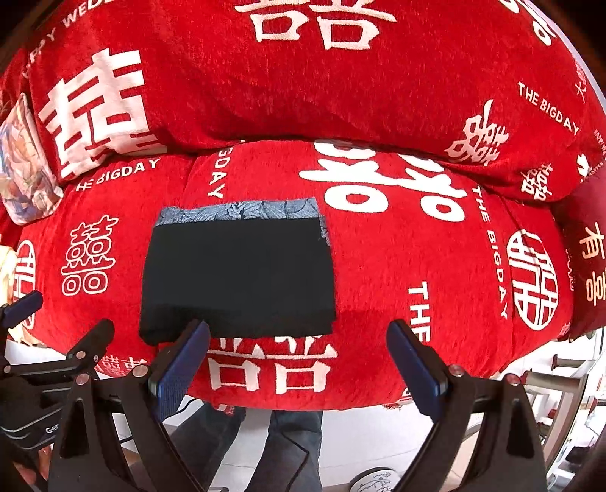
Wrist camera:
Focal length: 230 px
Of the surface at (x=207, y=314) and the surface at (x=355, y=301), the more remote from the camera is the surface at (x=355, y=301).
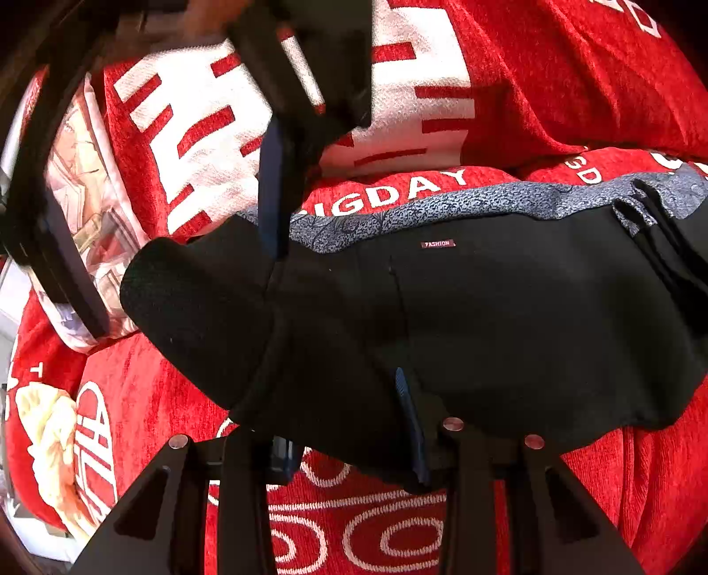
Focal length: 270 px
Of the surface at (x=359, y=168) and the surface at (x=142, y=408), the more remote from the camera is the surface at (x=359, y=168).
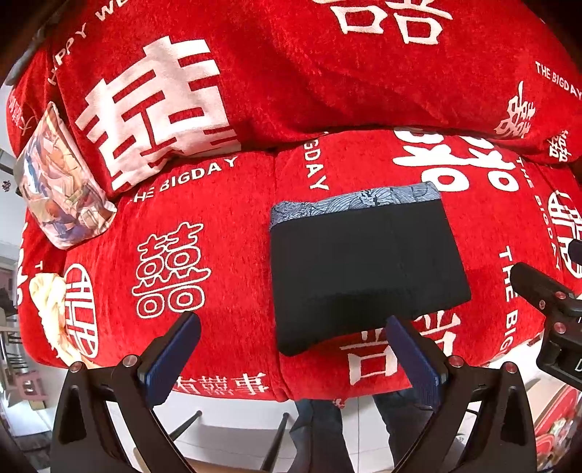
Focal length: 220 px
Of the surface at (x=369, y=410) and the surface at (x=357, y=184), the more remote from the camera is the surface at (x=369, y=410).
